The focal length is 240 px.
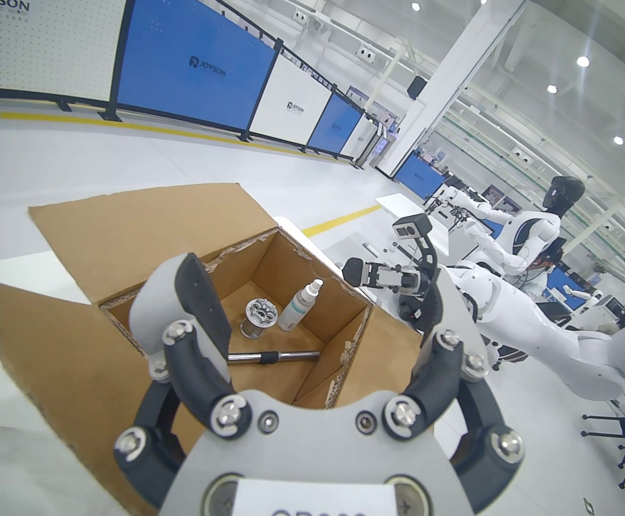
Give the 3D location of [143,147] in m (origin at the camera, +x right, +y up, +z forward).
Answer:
(-1.372, 0.864, 1.752)

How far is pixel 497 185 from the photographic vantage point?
7.81 m

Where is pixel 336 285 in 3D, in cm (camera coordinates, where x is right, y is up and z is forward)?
(3.4, -5.2, 44.6)

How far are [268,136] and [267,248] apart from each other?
3408mm

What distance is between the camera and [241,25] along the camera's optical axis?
6.873 ft

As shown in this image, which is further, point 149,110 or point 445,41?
point 445,41

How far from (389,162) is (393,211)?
565.1 centimetres

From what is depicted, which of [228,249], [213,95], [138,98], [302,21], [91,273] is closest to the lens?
[91,273]

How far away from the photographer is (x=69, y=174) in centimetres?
120.5

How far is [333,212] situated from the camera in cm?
285.7

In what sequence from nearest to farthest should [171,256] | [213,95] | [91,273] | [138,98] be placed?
[91,273]
[171,256]
[138,98]
[213,95]

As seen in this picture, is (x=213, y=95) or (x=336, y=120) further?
(x=336, y=120)

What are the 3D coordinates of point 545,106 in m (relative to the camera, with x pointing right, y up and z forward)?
(6.505, 4.345, 6.019)

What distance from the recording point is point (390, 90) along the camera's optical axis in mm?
6907

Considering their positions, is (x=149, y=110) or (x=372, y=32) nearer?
(x=149, y=110)

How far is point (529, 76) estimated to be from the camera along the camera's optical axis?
19.319ft

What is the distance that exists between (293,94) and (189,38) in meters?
1.51

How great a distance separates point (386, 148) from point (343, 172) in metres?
2.87

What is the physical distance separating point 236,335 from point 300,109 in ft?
12.39

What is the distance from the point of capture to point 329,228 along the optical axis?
8.128 feet

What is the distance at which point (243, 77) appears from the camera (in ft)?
8.01

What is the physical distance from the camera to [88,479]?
0.692 ft

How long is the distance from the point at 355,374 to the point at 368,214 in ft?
11.12
